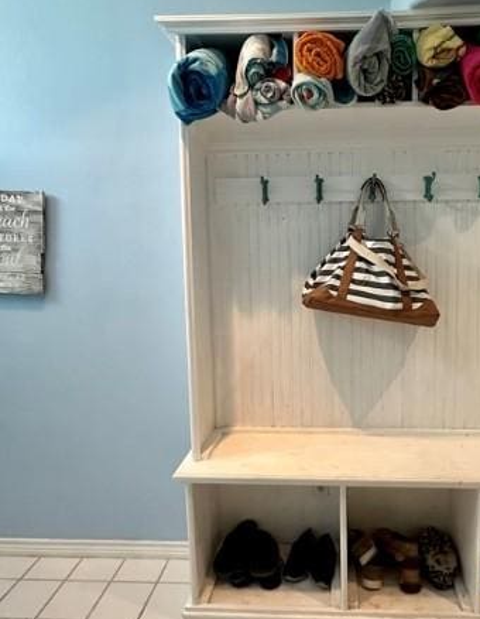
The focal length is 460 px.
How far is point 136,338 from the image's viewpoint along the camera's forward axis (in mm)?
1753

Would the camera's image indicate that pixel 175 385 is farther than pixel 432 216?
Yes

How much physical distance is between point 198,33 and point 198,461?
4.13 ft

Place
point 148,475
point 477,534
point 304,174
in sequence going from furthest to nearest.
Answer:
point 148,475
point 304,174
point 477,534

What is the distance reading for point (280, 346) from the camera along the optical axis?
165 cm

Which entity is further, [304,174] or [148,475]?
[148,475]

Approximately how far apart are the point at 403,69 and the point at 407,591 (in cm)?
155

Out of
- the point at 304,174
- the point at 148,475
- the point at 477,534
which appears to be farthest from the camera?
the point at 148,475

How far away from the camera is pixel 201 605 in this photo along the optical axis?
4.91 ft

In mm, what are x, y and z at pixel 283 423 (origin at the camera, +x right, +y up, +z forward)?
(169, -400, 1692)

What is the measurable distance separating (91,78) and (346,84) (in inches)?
37.0

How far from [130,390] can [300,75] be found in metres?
1.23

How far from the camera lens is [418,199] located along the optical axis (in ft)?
4.80

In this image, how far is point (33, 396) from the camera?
1.88m

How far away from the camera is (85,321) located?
1.79 metres

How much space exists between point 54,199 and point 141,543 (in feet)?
4.26

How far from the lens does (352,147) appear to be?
58.2 inches

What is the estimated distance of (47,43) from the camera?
1648mm

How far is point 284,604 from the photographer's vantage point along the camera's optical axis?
146 cm

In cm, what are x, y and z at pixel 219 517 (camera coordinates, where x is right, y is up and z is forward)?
(-5, -74, 177)

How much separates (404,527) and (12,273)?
66.5 inches

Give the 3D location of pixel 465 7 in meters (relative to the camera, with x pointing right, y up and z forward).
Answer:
(0.60, 0.81, 1.08)

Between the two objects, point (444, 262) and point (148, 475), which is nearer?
point (444, 262)
